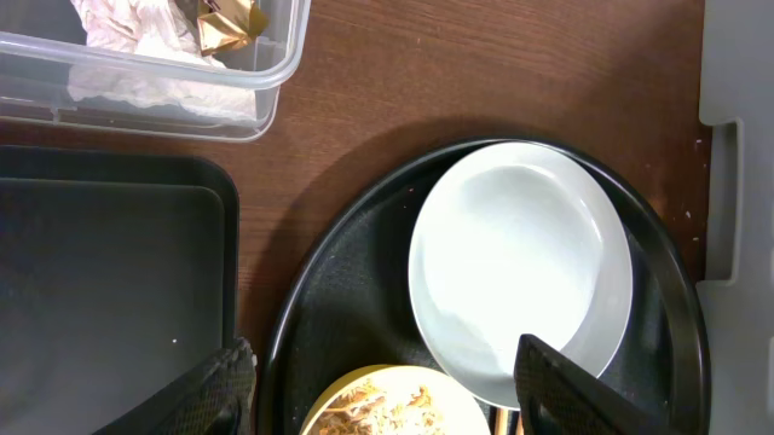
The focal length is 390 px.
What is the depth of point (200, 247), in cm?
23.4
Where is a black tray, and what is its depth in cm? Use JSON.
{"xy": [345, 330], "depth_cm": 25.8}
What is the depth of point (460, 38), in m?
0.31
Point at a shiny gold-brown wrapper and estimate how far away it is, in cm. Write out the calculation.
Position in the image: (232, 19)
Edge pixels: (198, 27), (265, 27)
Apparent size = 265 − 198 = 67 px
Real size ≈ 3.8 cm
Depth = focal length × real size / apparent size = 390 × 3.8 / 67 = 22.1 cm
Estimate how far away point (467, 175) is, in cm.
28.5
